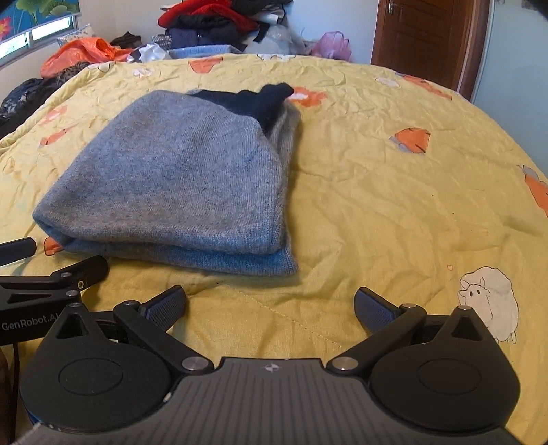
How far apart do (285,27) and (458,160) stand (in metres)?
1.831

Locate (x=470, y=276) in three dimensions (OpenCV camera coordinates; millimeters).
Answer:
(151, 36, 147)

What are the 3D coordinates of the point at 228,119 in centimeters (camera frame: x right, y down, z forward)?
(-3.8, -9.9, 21.3)

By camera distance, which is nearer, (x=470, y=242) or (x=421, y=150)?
(x=470, y=242)

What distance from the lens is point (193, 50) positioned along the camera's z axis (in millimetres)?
750

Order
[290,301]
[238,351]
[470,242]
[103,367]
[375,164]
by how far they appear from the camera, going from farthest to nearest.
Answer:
[375,164] > [470,242] > [290,301] > [238,351] > [103,367]

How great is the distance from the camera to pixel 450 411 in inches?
1.27

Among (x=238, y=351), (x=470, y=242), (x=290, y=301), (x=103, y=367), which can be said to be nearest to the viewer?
(x=103, y=367)

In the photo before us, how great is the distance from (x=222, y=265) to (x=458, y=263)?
172 mm

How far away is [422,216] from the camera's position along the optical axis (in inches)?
7.33

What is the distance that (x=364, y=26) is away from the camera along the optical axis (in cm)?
155.9

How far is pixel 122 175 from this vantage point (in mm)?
178

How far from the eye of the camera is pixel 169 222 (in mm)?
146

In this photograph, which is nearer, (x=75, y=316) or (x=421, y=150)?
(x=75, y=316)

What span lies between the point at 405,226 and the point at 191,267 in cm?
15.9

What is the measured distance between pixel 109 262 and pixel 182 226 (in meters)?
0.076

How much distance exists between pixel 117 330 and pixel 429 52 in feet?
8.645

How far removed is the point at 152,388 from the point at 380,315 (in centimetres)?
9.4

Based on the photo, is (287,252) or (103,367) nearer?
(103,367)

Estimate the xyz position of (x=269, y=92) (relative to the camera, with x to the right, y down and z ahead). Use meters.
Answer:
(-0.001, -0.145, 0.243)

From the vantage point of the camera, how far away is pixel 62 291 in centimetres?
8.9

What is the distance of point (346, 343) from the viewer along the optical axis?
0.126 m

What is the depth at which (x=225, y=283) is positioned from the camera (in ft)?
0.489
